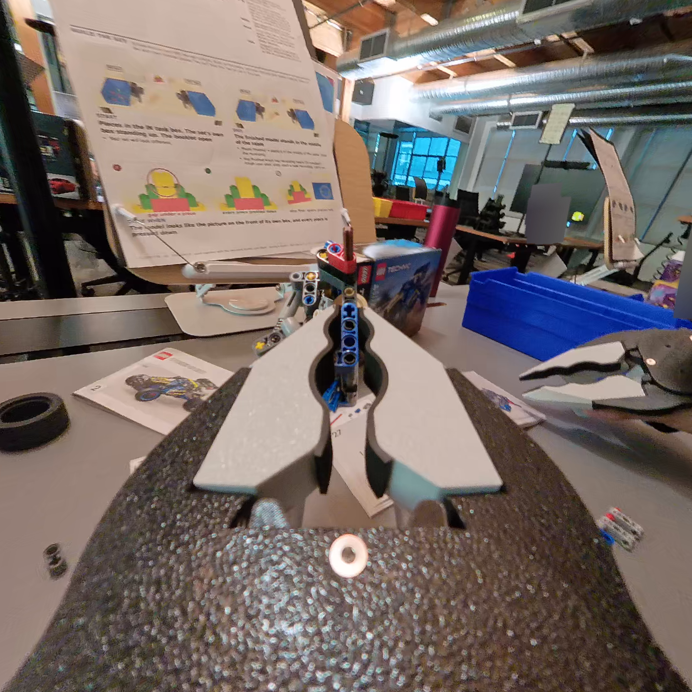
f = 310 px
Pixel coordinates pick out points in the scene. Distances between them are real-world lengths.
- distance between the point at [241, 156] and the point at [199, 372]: 0.265 meters.
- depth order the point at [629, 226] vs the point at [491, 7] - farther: The point at [491, 7].
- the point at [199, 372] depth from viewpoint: 0.342 meters.
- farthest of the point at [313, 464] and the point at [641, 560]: The point at [641, 560].
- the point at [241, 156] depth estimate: 0.378 meters.
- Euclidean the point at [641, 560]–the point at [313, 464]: 0.300 meters.
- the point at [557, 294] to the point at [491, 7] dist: 4.528 meters.
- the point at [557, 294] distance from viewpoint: 0.623 meters.
